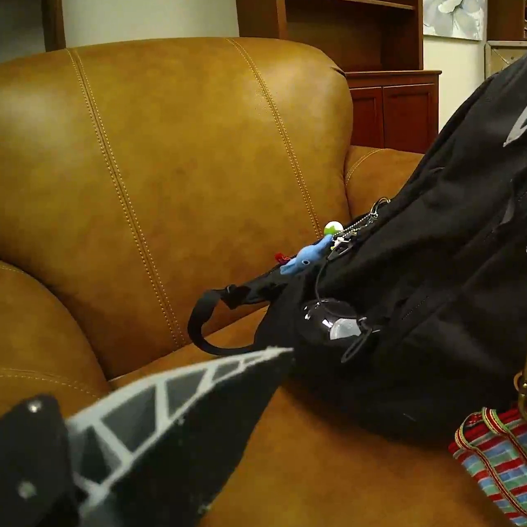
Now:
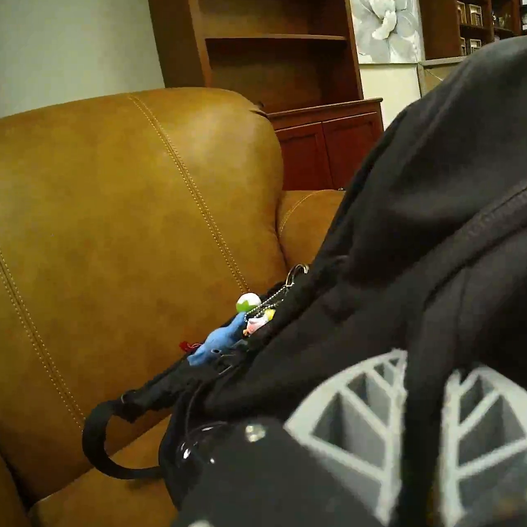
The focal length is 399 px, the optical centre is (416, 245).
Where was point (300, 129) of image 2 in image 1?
[361, 91]
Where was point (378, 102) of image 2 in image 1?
[436, 74]
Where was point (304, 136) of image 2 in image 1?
[364, 99]
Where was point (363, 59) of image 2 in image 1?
[427, 31]
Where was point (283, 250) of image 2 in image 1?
[348, 196]
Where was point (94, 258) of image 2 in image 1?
[196, 176]
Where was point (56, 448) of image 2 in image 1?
[140, 330]
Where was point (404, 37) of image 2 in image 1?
[468, 12]
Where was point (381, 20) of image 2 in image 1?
out of view
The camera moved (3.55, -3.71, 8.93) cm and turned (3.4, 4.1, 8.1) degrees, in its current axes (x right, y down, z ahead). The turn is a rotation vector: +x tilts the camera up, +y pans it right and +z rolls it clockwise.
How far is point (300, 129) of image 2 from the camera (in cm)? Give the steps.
Same point in image 1: (361, 91)
Lens distortion: small
With the camera's turn undone = (361, 91) rotated by (-3.4, -4.1, -8.1) degrees = (314, 127)
Disparity in x = 314 - 300 = 14 px
Pixels from centre = 314 - 416 = -102 px
Depth = (focal length × move right - pixels from centre × move ahead) / disparity = (399 × 3.55 - (-102) × 8.93) / 14 = (1416.45 - (-910.86)) / 14 = 2327.31 / 14 = 166.2 cm
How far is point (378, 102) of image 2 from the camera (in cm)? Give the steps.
Same point in image 1: (436, 74)
Lens distortion: small
With the camera's turn undone = (436, 74) rotated by (-3.4, -4.1, -8.1) degrees = (385, 102)
Disparity in x = 385 - 378 = 7 px, too small to triangulate
Estimated depth ≈ 204.6 cm
